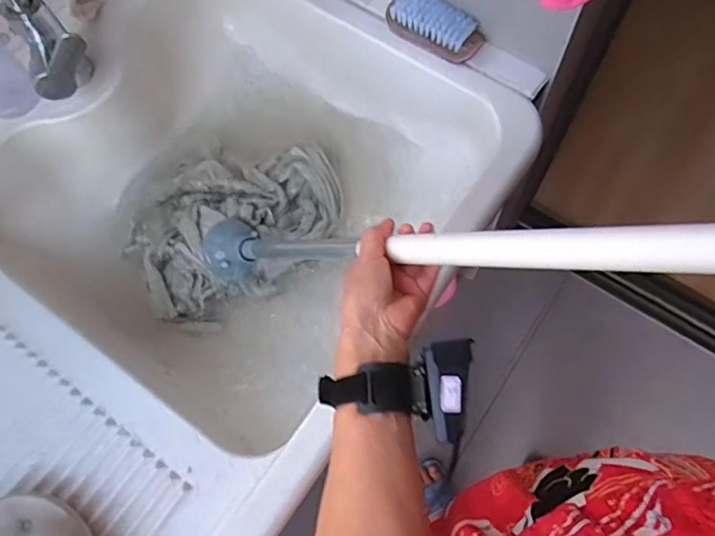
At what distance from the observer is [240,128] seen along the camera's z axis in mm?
872

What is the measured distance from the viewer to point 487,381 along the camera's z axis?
140.7cm

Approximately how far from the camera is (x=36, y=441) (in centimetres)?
62.2

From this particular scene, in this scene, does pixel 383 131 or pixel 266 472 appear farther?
pixel 383 131

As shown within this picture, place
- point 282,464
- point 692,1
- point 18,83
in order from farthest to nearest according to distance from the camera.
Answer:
point 692,1
point 18,83
point 282,464

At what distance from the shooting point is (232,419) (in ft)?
2.23

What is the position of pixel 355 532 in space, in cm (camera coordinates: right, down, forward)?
(-0.1, 16.7, 35.2)

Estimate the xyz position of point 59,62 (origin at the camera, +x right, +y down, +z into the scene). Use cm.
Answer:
(-32.3, -22.3, 63.1)

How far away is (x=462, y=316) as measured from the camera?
56.65 inches

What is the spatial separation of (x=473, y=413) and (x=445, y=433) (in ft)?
3.33

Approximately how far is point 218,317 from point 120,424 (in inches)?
8.25

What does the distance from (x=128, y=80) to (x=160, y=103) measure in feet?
0.17

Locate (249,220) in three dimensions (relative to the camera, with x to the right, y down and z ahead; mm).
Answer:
(-152, -66, 805)

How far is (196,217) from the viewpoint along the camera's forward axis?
30.92 inches

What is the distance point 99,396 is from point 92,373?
0.095 feet

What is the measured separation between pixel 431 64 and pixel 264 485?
53.3 centimetres

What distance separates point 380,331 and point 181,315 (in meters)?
0.43

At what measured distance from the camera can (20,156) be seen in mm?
763

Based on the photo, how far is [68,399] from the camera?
2.073 ft

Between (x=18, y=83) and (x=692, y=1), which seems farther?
(x=692, y=1)

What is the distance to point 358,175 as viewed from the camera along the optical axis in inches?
33.38

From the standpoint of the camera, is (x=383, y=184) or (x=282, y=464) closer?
(x=282, y=464)

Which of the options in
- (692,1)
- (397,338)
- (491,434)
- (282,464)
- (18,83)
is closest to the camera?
(397,338)
